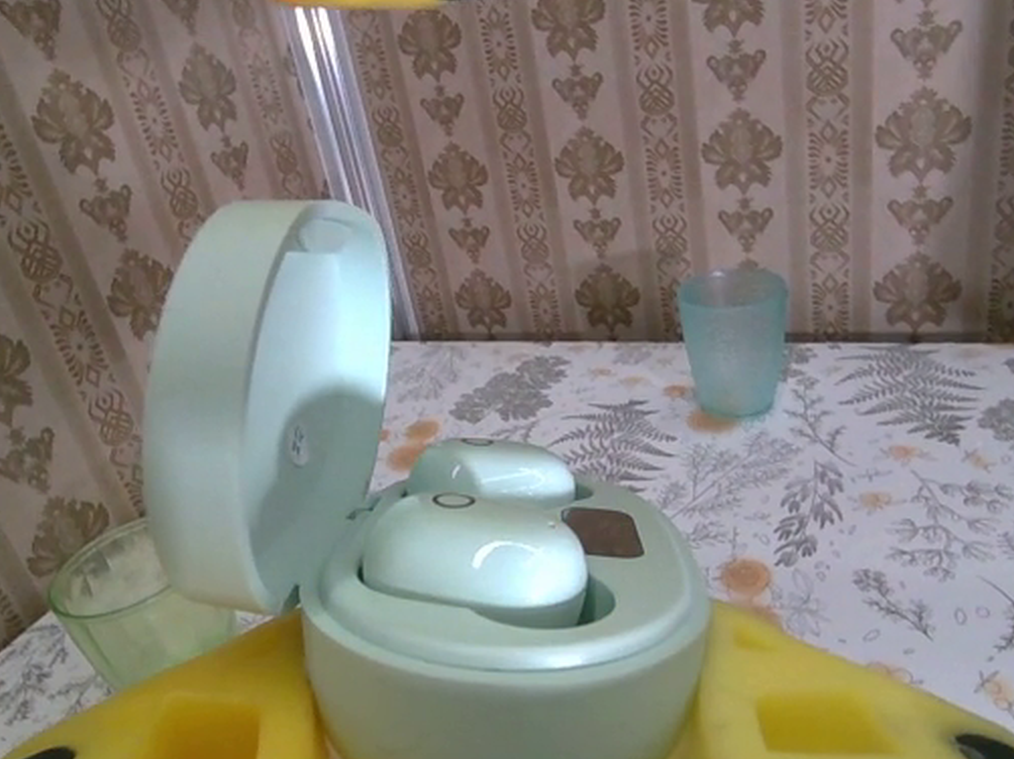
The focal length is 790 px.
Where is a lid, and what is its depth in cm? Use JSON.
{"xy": [241, 465], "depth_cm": 5.9}
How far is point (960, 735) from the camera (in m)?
0.06
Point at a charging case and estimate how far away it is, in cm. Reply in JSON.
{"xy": [479, 719], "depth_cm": 6.0}
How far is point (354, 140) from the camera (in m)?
0.82
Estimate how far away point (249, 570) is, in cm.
6.5
